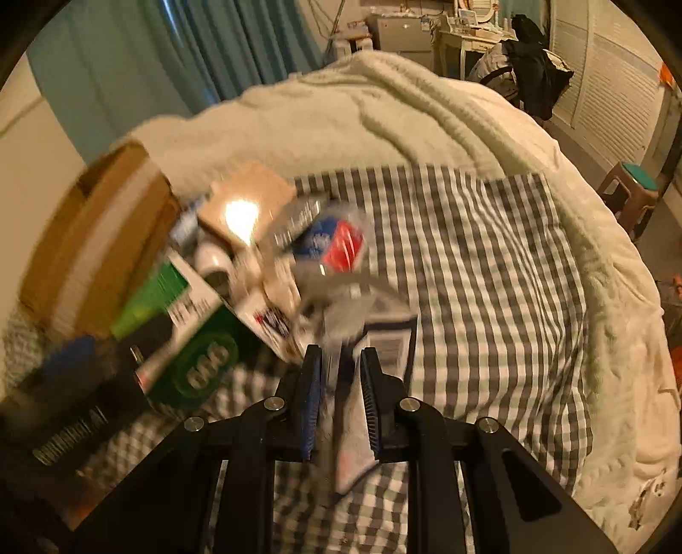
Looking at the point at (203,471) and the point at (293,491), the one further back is the point at (293,491).
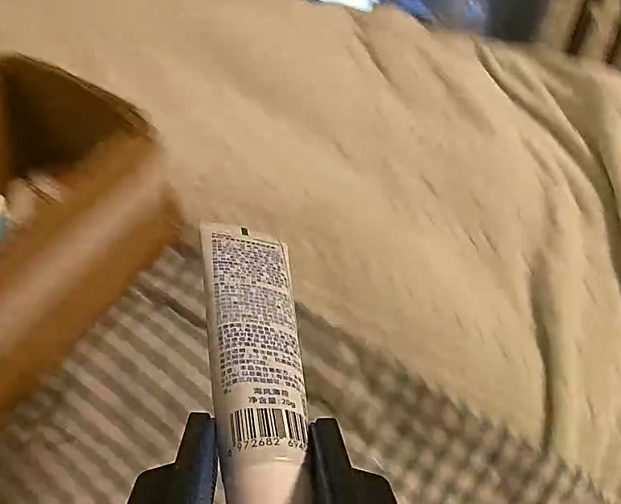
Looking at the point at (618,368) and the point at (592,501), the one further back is the point at (618,368).
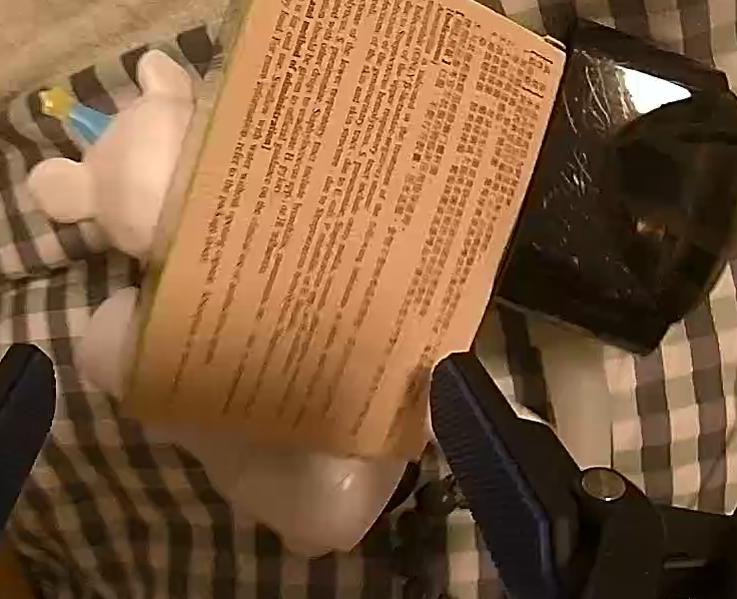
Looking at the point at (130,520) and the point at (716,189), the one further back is the point at (130,520).
